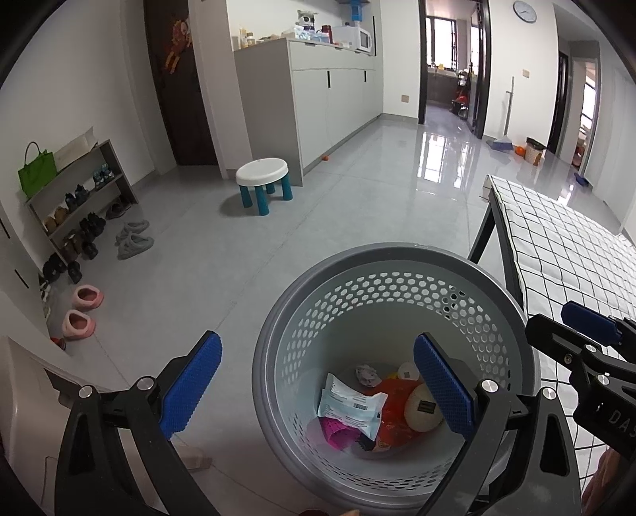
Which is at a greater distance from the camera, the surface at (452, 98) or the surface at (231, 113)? The surface at (452, 98).
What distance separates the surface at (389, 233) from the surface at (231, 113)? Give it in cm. 110.4cm.
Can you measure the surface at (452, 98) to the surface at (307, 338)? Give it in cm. 501.2cm.
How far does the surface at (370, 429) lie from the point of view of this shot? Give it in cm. 27.7cm.
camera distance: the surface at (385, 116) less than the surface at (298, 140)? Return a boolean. False
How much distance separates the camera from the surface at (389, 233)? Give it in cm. 101.2cm.
